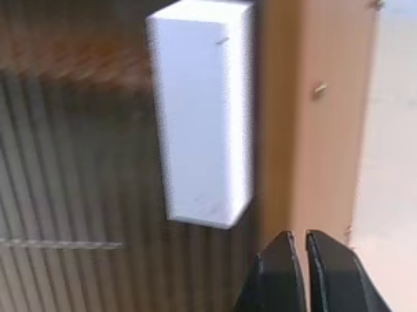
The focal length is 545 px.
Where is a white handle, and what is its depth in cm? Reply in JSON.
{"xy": [203, 110], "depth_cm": 13.8}
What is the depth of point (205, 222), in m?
0.156
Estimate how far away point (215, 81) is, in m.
0.133
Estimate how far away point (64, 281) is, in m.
0.218
